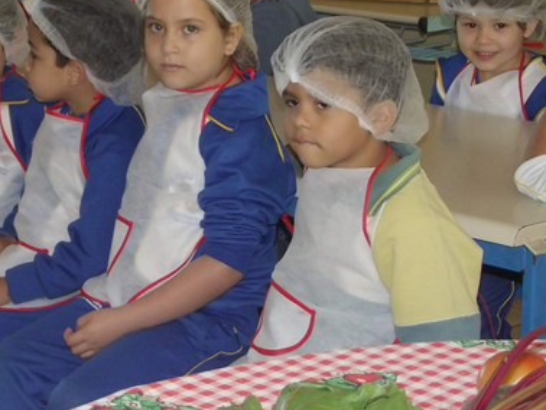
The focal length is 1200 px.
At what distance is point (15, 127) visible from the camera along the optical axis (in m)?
2.79

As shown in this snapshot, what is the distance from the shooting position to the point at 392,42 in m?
2.14

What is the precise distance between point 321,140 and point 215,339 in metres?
0.49

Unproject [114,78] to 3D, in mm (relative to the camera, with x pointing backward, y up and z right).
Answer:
(-2555, 269, -337)

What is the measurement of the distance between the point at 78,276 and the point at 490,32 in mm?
1534

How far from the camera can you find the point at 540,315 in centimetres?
226

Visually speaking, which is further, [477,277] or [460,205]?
[460,205]

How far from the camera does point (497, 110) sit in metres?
3.43

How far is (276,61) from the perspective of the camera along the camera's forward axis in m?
2.23

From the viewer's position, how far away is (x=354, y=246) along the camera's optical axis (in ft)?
6.77

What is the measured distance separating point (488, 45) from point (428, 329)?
1678mm

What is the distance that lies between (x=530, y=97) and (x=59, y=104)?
1400mm

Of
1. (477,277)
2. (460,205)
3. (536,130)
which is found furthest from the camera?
(536,130)

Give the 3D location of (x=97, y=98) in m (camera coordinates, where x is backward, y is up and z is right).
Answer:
(-2.62, 0.23, -0.38)

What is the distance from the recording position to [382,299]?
207 centimetres

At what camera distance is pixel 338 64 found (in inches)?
82.5

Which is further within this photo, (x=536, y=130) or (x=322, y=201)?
(x=536, y=130)

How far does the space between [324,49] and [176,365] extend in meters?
0.66

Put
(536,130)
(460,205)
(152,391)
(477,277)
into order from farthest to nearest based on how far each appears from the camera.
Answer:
1. (536,130)
2. (460,205)
3. (477,277)
4. (152,391)

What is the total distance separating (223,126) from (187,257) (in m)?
0.27

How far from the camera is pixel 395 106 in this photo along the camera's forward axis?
2119 millimetres

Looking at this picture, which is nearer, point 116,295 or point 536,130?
point 116,295

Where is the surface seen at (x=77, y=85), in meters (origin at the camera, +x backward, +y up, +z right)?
(-2.59, 0.26, -0.42)
